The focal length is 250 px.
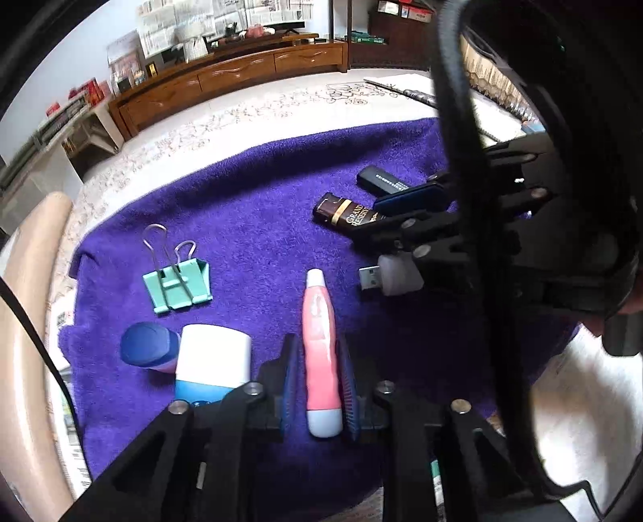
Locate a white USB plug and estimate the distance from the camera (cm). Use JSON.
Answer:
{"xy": [390, 275], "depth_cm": 12.7}

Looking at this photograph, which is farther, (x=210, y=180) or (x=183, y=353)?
(x=210, y=180)

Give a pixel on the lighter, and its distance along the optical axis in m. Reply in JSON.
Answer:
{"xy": [345, 214], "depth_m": 0.158}

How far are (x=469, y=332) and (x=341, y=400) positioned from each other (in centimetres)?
8.8

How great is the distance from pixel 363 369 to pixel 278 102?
0.366 meters

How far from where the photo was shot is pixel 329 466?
0.099 metres

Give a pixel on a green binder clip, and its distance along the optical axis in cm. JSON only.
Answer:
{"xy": [177, 280], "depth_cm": 13.6}

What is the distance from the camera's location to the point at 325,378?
11.0 centimetres

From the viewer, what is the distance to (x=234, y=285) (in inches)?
5.88

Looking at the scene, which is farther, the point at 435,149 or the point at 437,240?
the point at 435,149

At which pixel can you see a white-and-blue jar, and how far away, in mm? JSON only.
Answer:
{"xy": [211, 366], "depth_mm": 95}

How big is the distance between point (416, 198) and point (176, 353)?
157 mm

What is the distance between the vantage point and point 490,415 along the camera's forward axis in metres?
0.104

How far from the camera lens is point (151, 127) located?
123.4 cm

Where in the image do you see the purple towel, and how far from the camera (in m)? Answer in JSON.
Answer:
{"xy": [261, 209], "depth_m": 0.179}

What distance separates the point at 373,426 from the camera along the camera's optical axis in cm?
6.4

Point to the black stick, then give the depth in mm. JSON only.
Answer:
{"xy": [381, 183], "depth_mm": 174}

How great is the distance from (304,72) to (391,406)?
212.8cm

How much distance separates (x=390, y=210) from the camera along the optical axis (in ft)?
0.499

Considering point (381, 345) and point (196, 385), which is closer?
point (196, 385)

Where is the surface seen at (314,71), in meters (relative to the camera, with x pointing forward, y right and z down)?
(1.430, -0.027, -1.640)

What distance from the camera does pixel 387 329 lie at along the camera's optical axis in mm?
134

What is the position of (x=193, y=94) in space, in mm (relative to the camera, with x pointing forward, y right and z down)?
(1211, -879, -1314)
